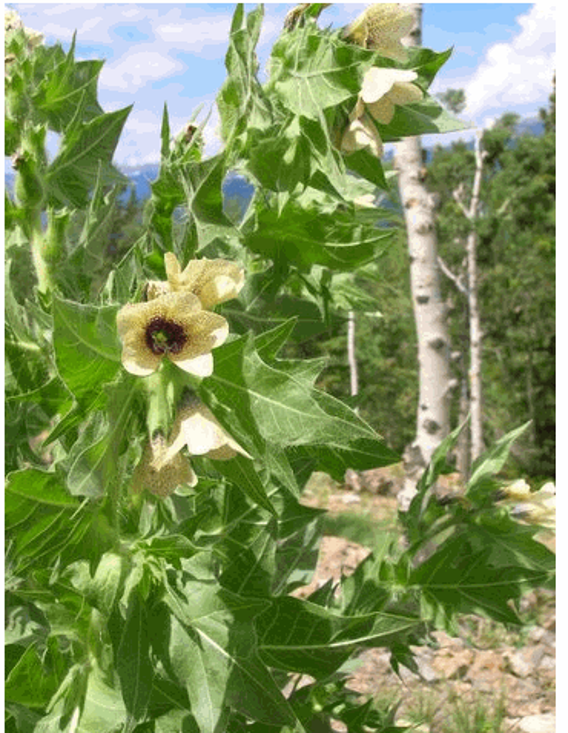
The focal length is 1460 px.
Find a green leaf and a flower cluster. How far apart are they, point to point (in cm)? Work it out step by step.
Green leaf: pixel (286, 409), depth: about 43.2 cm
Flower cluster: pixel (184, 348), depth: about 43.1 cm
Gap across the image: about 3.5 cm
Depth gap = 43.2 - 43.1 = 0.1 cm
Total distance = sqrt(gap across the image^2 + depth gap^2) = sqrt(3.5^2 + 0.1^2) = 3.5 cm
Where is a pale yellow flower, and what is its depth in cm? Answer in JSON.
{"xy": [169, 334], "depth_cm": 43.0}
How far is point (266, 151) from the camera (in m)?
0.472
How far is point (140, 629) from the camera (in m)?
0.469
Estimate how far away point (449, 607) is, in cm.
53.2
